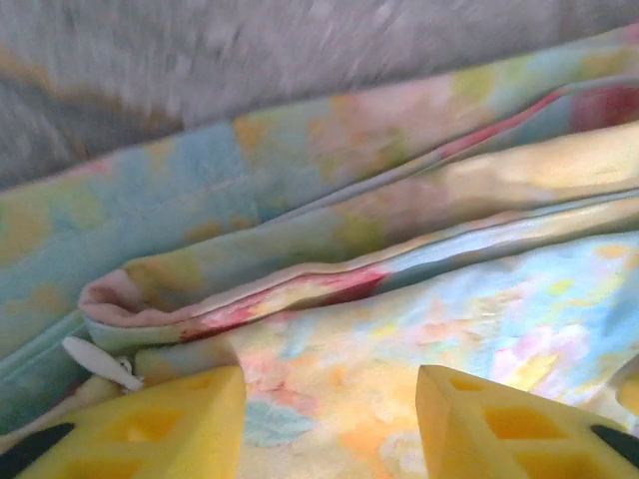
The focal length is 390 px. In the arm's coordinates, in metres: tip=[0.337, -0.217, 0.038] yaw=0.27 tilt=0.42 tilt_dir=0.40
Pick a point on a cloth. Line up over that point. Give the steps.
Cloth: at (469, 256)
Going straight down, the gripper lands at: (318, 367)
Offset right in the picture ≈ 0.042 m
Offset up in the picture ≈ 0.025 m
Picture right, in the arm's axes = (cos(yaw), sin(yaw)) = (cos(0.27), sin(0.27)) = (0.964, 0.267)
Picture up, in the arm's axes = (-sin(yaw), cos(yaw)) = (-0.267, 0.964)
Move = offset right · picture right + offset up · picture up = 0.042 · (0.964, 0.267) + 0.025 · (-0.267, 0.964) = (0.034, 0.035) m
Goal = tip + move = (0.337, -0.217) + (0.034, 0.035) = (0.371, -0.182) m
Distance to move = √(0.034² + 0.035²) = 0.049 m
Lined up before the move (within 0.02 m)? 0.049 ≥ 0.02, so no
